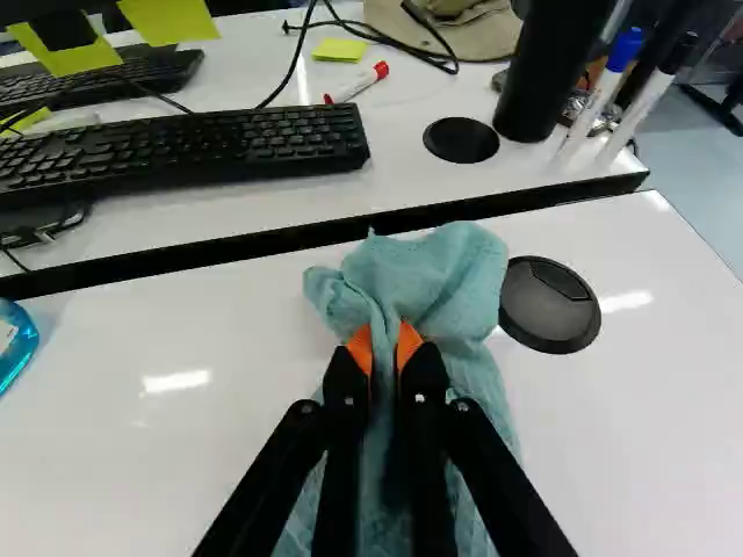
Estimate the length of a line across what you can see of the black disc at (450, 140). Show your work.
Actual size ≈ 8.8 cm
Edge pixels: (424, 140), (498, 140)
Size in pixels = 498 − 424 = 74 px
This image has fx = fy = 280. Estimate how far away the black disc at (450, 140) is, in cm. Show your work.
Distance = focal length × actual size / size in pixels = 280 × 8.8 / 74 = 33.3 cm
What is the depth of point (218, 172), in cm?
27.6
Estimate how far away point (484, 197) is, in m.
0.285
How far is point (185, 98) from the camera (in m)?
0.386
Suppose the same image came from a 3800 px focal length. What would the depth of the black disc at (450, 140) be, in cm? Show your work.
Distance = focal length × actual size / size in pixels = 3800 × 8.8 / 74 = 451.9 cm
